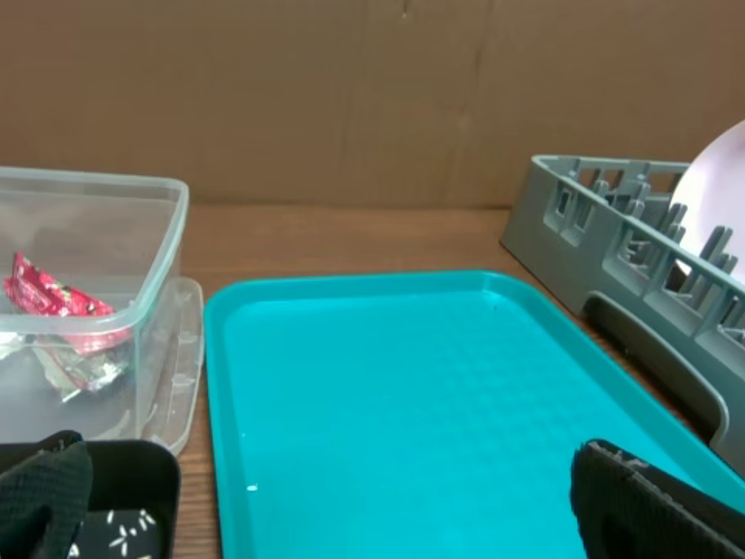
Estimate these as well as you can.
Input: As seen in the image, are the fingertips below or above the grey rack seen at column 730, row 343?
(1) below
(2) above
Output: (1) below
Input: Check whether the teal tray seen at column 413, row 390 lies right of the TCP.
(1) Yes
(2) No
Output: (1) Yes
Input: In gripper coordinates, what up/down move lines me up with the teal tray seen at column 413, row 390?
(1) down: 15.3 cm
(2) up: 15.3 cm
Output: (1) down: 15.3 cm
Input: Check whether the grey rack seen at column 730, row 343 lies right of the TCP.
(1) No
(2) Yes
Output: (2) Yes
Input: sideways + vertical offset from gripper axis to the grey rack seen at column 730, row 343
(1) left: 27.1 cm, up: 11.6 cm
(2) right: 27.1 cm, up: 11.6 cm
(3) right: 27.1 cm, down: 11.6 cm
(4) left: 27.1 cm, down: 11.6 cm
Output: (3) right: 27.1 cm, down: 11.6 cm
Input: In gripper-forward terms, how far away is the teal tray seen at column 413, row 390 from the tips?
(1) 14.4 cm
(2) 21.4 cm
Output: (2) 21.4 cm
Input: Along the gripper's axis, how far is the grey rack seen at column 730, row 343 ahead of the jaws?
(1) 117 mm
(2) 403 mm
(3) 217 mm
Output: (3) 217 mm
